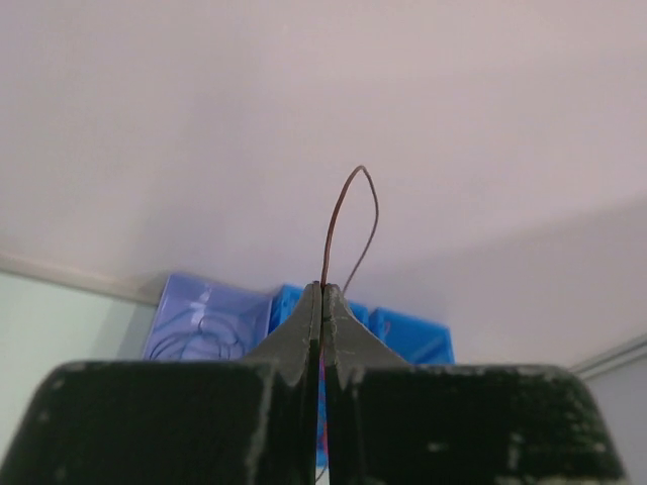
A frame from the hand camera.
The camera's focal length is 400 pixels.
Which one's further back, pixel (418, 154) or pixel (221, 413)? pixel (418, 154)
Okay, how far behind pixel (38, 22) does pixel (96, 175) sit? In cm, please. 12.7 centimetres
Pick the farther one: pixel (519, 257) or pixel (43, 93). pixel (519, 257)
